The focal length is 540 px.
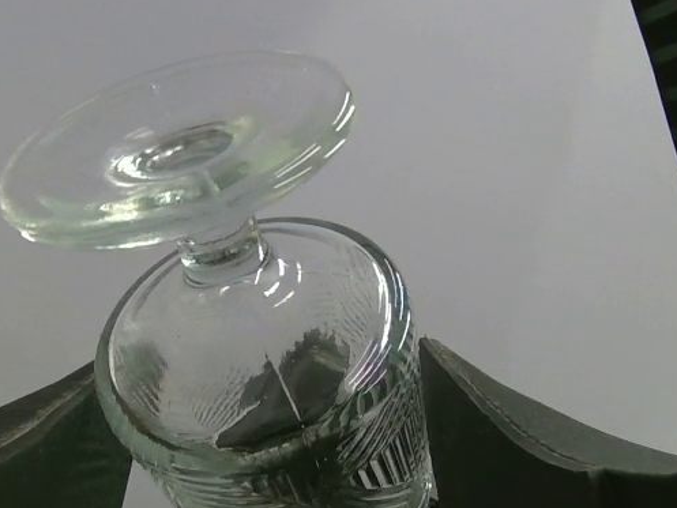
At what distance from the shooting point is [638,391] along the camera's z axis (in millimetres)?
623

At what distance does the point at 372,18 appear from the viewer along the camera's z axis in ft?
1.798

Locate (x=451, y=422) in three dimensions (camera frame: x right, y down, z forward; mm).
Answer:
(23, 35, 110)

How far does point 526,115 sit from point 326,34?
22.2 cm

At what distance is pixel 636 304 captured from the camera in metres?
0.608

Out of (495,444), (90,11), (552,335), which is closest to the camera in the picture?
(495,444)

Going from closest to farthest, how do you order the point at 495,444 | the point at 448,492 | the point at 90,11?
the point at 495,444 → the point at 448,492 → the point at 90,11

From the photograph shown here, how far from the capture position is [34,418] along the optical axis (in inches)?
3.37

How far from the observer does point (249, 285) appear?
112mm

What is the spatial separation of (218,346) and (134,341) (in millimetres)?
20

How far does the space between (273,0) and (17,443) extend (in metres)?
0.543

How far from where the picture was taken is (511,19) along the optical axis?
1.836ft

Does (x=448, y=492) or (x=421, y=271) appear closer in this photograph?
(x=448, y=492)

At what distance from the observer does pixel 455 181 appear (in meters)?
0.573

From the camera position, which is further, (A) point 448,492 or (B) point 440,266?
(B) point 440,266

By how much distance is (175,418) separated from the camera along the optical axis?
4.11 inches

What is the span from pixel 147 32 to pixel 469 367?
0.531m

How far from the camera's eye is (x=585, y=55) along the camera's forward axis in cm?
57.1

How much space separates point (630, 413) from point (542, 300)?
0.583ft

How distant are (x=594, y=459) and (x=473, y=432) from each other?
0.099 ft

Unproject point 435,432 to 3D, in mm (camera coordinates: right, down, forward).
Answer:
(23, 43, 127)

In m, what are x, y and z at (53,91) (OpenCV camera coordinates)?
(-0.292, -0.166, 0.534)

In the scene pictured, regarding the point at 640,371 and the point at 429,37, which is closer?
the point at 429,37
